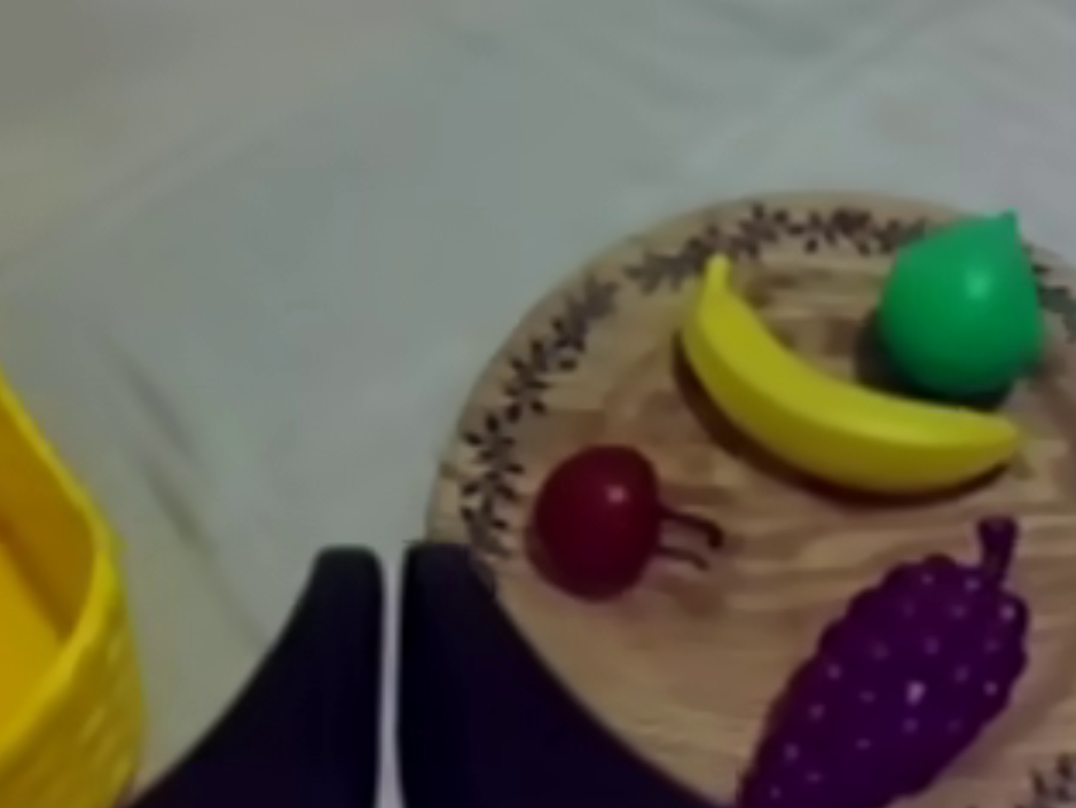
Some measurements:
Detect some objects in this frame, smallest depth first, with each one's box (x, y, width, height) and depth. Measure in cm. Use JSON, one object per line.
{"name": "red toy cherry", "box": [533, 447, 192, 151], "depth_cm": 47.9}
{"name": "yellow toy banana", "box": [681, 254, 340, 241], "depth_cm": 48.4}
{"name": "green toy fruit", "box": [873, 213, 169, 189], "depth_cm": 48.6}

